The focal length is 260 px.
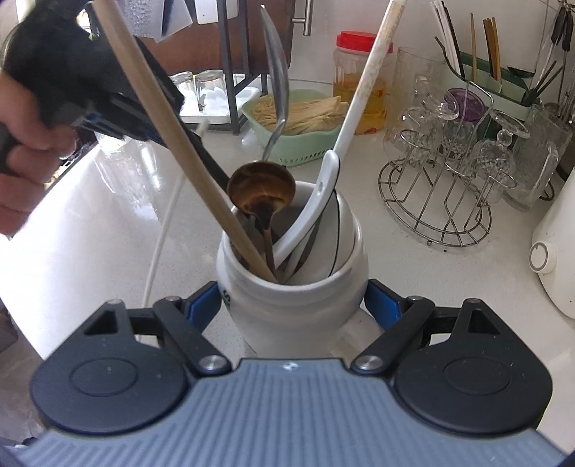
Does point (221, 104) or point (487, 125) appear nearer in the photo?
point (487, 125)

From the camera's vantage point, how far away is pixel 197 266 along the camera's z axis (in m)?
0.26

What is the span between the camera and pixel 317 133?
30.3 centimetres

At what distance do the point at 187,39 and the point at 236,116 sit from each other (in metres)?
0.20

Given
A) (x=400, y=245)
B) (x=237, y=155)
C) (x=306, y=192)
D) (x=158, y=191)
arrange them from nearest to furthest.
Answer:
1. (x=306, y=192)
2. (x=400, y=245)
3. (x=158, y=191)
4. (x=237, y=155)

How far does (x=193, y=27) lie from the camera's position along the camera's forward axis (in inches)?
14.26

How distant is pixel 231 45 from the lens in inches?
14.78

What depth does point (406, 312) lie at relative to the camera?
0.262 feet

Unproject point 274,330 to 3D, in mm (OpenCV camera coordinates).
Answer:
(-7, 46, 104)

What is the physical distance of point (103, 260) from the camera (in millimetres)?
255

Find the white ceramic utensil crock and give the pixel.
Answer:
[293,284]

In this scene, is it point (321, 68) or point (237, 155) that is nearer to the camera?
point (237, 155)

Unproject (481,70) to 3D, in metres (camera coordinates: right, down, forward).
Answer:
(0.313, -0.249, 0.301)

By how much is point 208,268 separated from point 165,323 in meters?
0.19

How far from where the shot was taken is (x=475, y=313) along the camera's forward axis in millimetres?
70

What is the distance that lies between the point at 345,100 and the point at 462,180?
22.2cm

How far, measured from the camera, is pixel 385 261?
0.26 m

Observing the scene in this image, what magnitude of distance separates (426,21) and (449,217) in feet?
1.13
